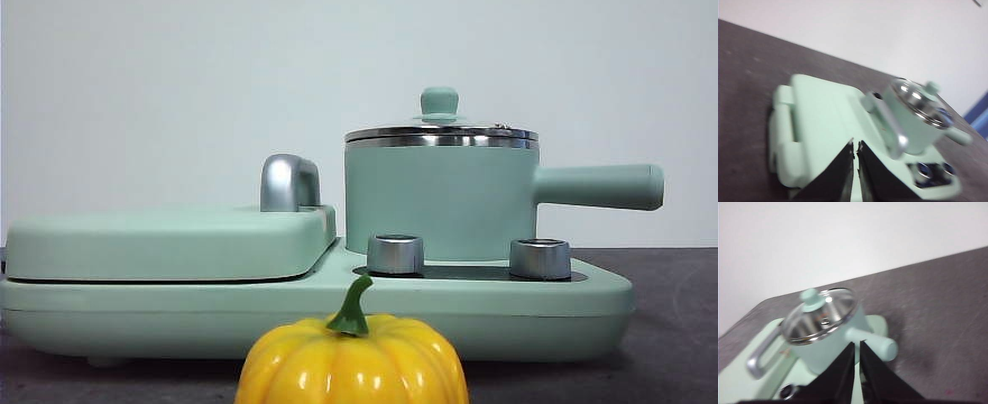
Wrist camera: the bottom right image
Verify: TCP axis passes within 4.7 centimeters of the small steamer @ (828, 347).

No.

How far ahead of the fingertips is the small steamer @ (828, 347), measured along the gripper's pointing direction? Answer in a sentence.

The fingertips would draw level with the small steamer @ (828, 347) after a forward move of 15.2 centimeters.

